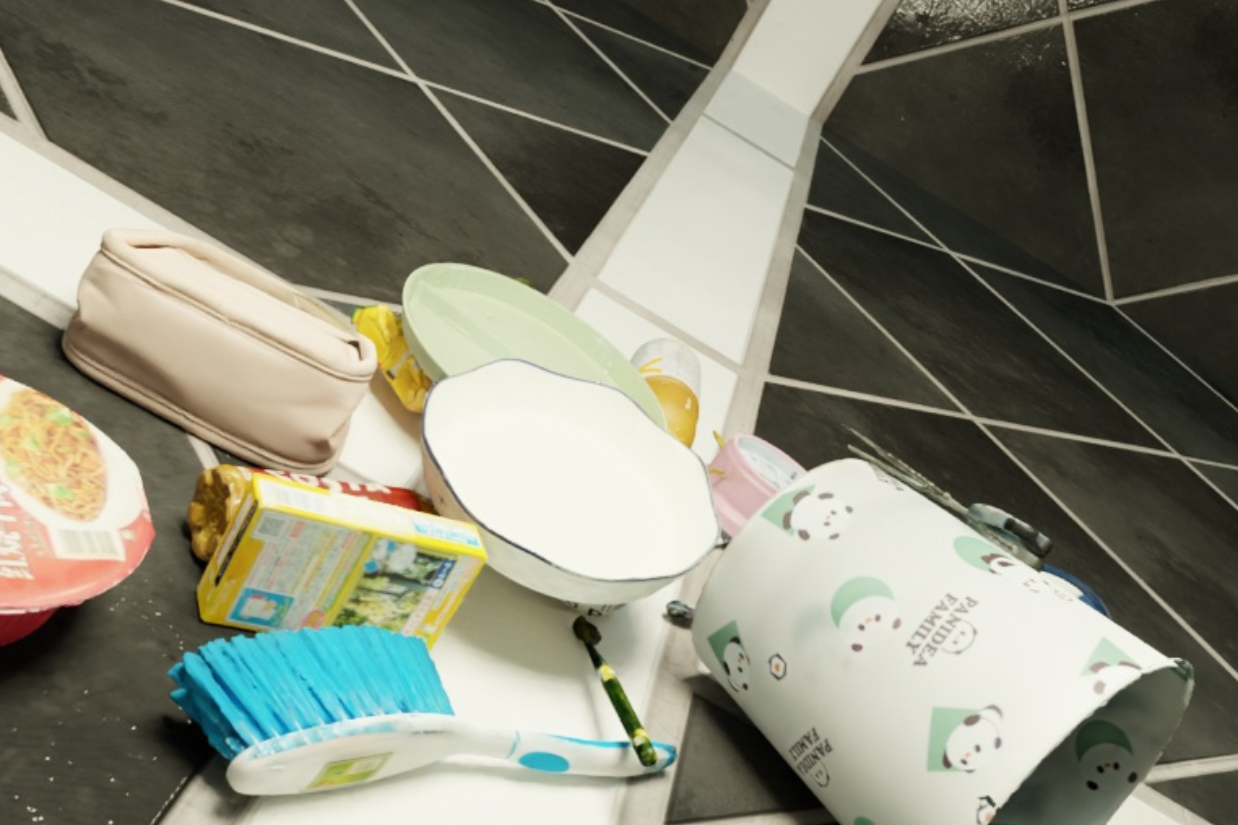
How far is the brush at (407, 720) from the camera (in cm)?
82.1
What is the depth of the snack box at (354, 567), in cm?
84.2
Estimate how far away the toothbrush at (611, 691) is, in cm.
92.2
